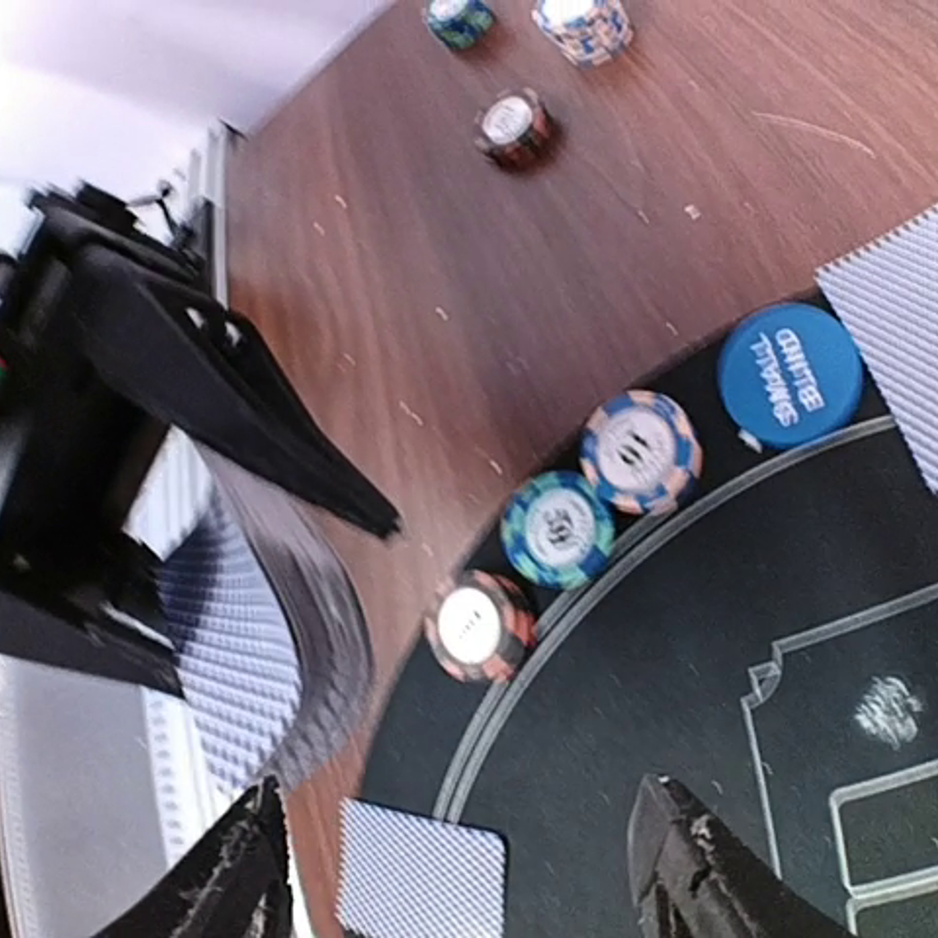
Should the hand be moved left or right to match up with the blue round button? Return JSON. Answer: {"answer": "right"}
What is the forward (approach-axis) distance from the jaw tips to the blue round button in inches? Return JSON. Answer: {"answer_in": 5.1}
